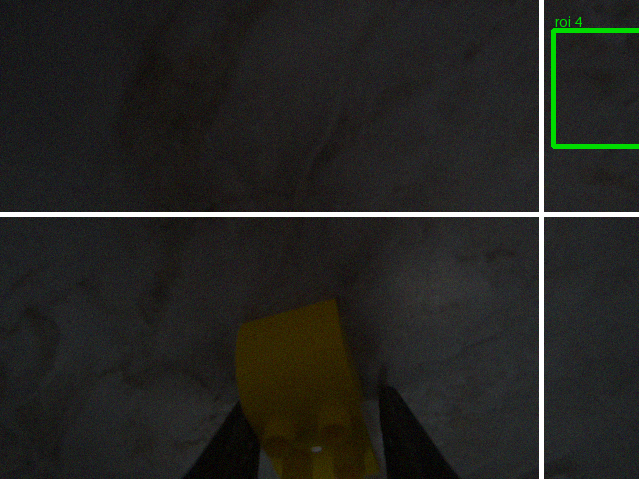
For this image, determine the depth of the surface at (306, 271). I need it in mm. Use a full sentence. As far as I can tell, the surface at (306, 271) is 81 mm from the camera.
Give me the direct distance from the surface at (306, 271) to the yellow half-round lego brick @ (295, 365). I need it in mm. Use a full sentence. In the real scene, the surface at (306, 271) and the yellow half-round lego brick @ (295, 365) are separated by 25 mm, point to point.
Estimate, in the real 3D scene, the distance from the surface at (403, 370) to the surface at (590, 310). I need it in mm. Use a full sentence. The vector from the surface at (403, 370) to the surface at (590, 310) has a length of 62 mm.
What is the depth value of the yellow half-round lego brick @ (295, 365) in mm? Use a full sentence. The yellow half-round lego brick @ (295, 365) appears at a camera distance of 73 mm.
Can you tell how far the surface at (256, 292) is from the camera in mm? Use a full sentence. The surface at (256, 292) is at a depth of 83 mm.
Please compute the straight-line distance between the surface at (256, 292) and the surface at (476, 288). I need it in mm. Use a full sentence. A string stretched from the surface at (256, 292) to the surface at (476, 288) would measure 68 mm.
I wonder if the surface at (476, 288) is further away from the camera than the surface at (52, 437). no
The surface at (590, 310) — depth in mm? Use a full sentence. The camera is separated from the surface at (590, 310) by 84 mm.
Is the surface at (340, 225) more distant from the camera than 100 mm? no
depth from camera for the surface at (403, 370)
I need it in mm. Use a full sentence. The distance between the lens and the surface at (403, 370) is 93 mm.
